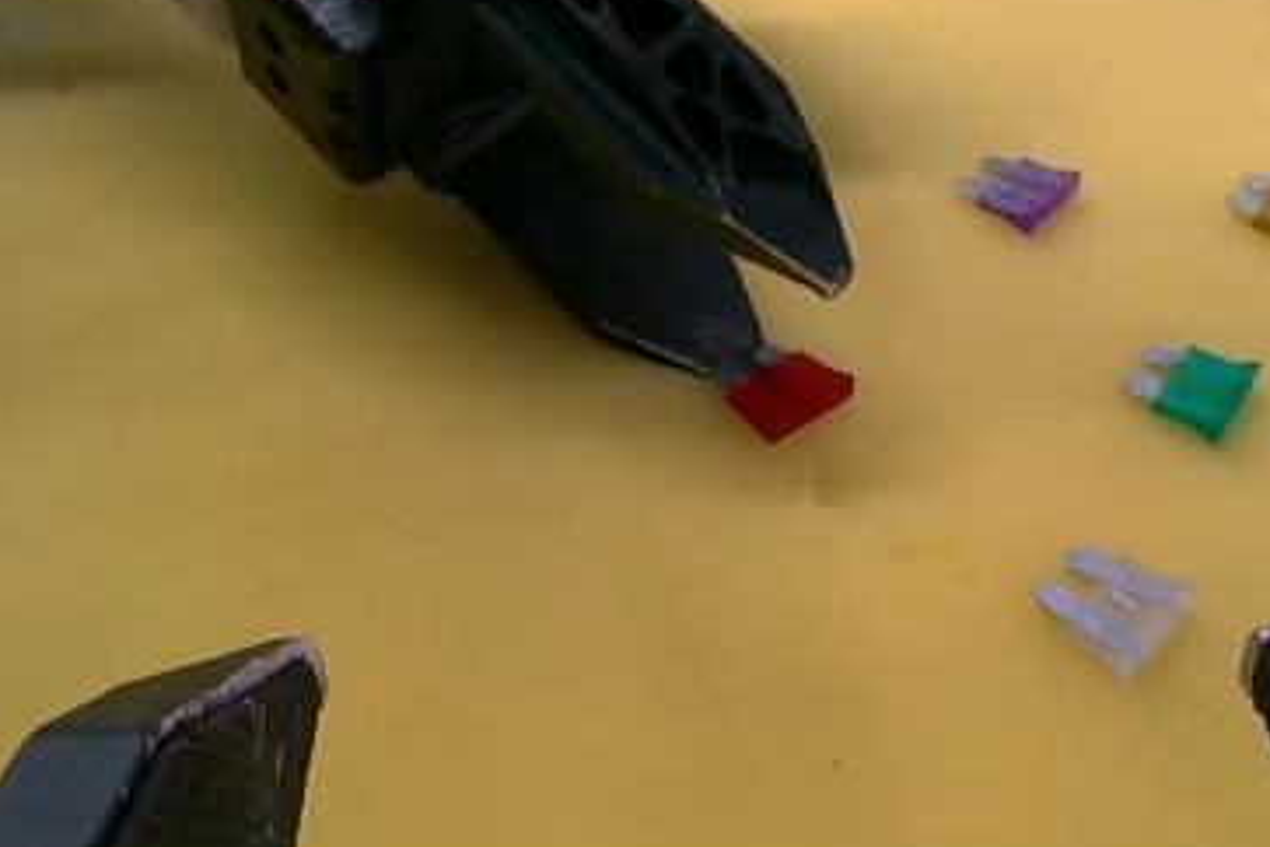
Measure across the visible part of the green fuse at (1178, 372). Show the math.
Real size ≈ 1.8 cm
Opposite edges: (1145, 354), (1241, 406)
Size in pixels = √((1241 − 1145)² + (406 − 354)²) = 109 px
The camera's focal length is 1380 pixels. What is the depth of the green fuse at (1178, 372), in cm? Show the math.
Depth = focal length × real size ÷ size in pixels = 1380 × 1.8 ÷ 109 = 22.8 cm
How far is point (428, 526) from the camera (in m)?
0.20
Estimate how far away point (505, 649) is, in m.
0.19
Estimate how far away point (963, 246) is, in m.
0.25
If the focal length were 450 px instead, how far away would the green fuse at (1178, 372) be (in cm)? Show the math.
Depth = focal length × real size ÷ size in pixels = 450 × 1.8 ÷ 109 = 7.4 cm
